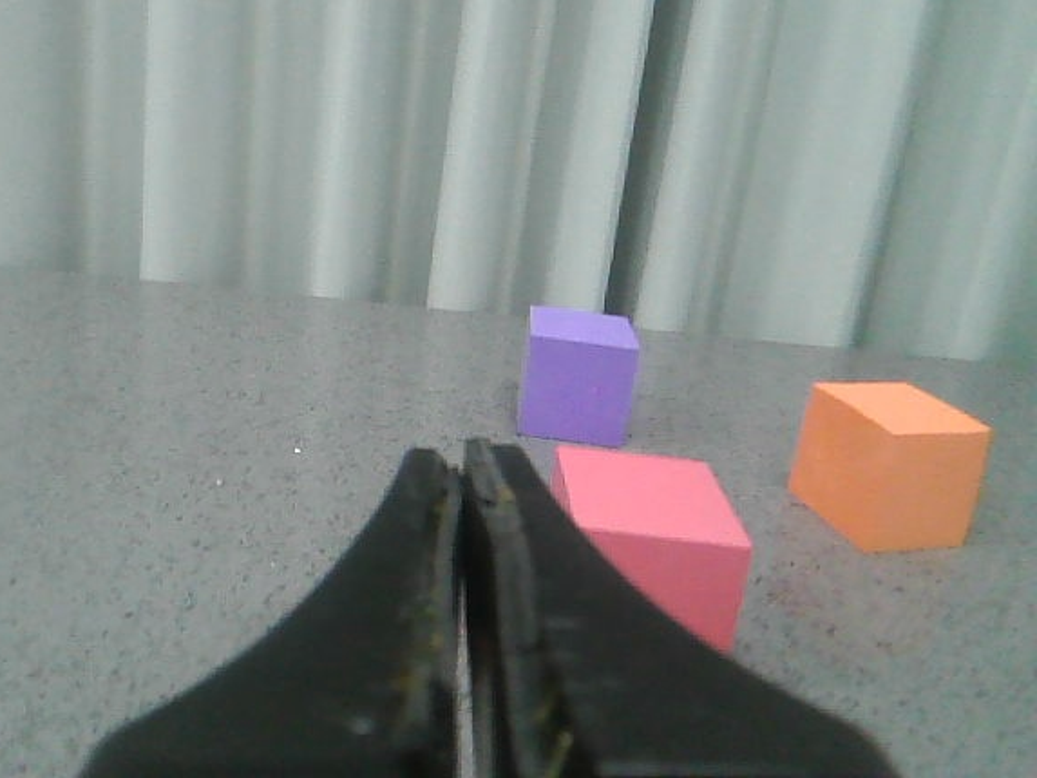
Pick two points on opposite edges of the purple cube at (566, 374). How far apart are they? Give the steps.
True size: about 6.1 cm
Edges: (524, 369), (633, 383)
Size in pixels = sqrt((633 - 524)^2 + (383 - 369)^2) = 110 px
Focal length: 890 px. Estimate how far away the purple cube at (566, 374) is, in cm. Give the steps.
Distance = focal length * true size / size in pixels = 890 * 6.1 / 110 = 49.4 cm
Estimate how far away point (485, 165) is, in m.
0.70
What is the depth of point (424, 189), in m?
0.72
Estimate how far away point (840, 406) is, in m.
0.44
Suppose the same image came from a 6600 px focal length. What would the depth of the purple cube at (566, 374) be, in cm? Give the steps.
Distance = focal length * true size / size in pixels = 6600 * 6.1 / 110 = 366.0 cm
